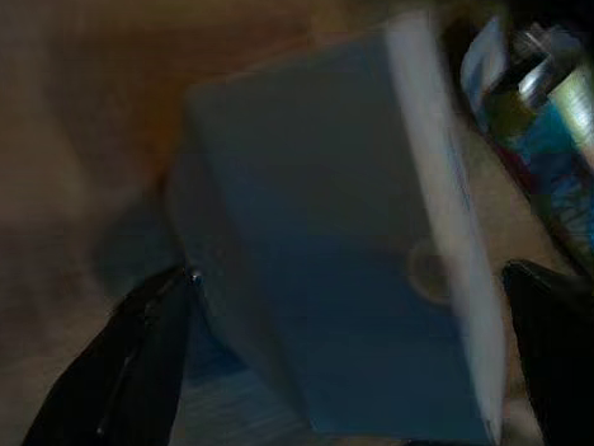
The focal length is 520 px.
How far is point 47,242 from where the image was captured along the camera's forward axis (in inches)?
5.86

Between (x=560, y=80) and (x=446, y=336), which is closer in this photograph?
(x=446, y=336)

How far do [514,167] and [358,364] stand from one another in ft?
0.515

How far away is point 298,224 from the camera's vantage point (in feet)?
0.327

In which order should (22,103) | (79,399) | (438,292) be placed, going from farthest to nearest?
(22,103) > (438,292) > (79,399)

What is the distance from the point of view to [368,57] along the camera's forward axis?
0.087 m

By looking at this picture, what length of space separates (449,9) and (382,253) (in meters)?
0.147

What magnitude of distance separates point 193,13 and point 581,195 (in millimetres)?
186

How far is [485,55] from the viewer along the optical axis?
205mm

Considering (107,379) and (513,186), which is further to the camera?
(513,186)

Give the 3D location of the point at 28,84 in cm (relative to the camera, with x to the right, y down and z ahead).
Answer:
(-7.4, -3.8, 14.3)

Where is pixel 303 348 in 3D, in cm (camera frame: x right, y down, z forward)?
(0.2, 2.6, 10.7)

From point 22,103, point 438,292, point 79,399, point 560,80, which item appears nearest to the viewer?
point 79,399

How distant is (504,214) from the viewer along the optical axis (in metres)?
0.228

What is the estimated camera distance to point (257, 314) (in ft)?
0.356

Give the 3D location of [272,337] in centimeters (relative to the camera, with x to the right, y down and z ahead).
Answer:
(-0.5, 2.4, 10.9)

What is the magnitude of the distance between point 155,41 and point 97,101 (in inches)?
1.02

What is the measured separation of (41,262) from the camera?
0.149 metres

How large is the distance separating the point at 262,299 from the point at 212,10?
102 mm

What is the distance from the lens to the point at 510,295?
0.322ft

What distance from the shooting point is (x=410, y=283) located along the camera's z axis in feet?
0.317

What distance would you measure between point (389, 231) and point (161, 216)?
0.090 meters
